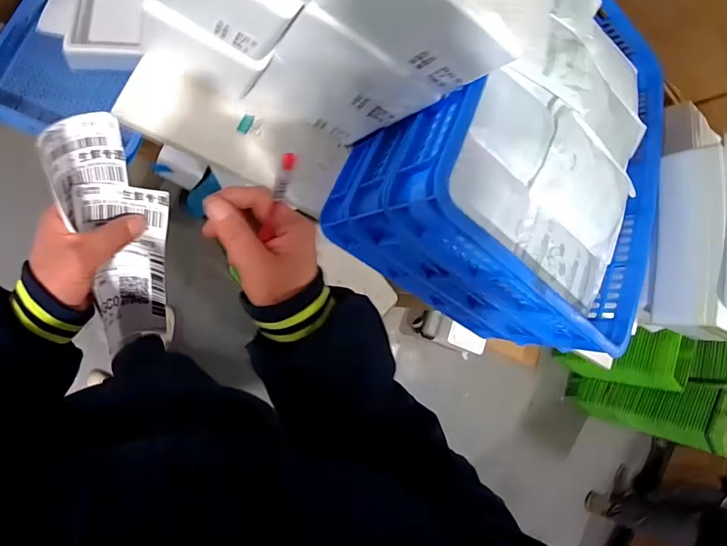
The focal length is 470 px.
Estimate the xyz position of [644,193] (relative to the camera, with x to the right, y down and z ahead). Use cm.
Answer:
(47.7, -12.2, 66.9)

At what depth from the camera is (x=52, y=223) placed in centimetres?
26.7

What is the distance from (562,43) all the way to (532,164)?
0.20 metres

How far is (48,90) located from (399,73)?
841mm

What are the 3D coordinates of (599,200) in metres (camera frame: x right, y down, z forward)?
(0.347, -0.097, 0.609)

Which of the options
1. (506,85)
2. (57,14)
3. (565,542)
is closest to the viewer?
(506,85)

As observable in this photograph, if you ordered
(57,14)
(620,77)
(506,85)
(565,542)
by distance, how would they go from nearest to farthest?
(506,85) → (620,77) → (57,14) → (565,542)

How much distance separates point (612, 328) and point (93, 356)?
124.1 cm

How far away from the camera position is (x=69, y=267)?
264 millimetres

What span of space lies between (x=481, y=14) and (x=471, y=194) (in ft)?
0.74

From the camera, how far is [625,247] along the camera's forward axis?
649mm

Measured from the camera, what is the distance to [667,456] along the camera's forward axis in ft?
7.22

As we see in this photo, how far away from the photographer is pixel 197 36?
48.5cm

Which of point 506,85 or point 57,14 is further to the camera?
point 57,14

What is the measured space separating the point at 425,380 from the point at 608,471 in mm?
1362

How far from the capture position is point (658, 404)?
1.53 m

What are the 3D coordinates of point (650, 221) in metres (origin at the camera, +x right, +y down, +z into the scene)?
(0.486, -0.076, 0.668)

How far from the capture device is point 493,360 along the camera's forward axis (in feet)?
5.75

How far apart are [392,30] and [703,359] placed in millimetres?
1750

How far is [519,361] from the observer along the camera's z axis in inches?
71.27

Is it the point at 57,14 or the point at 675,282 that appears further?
the point at 57,14

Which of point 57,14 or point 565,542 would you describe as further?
point 565,542

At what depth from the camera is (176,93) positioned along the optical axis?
1.829 feet
